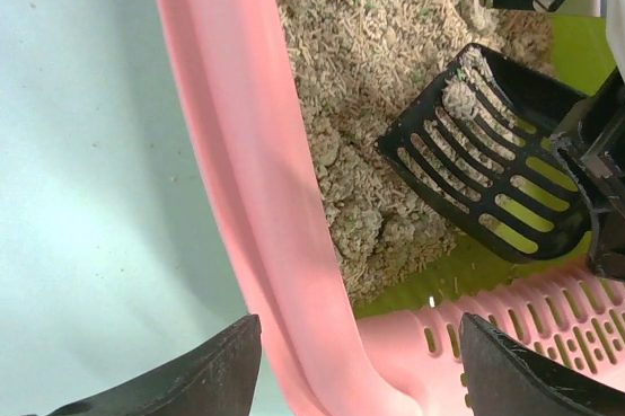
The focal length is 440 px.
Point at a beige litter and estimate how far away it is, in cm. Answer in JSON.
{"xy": [367, 49], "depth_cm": 26.1}
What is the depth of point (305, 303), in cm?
17.6
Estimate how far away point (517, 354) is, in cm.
10.2
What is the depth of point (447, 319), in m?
0.218
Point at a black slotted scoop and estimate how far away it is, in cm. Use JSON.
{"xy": [467, 144], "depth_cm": 26.3}
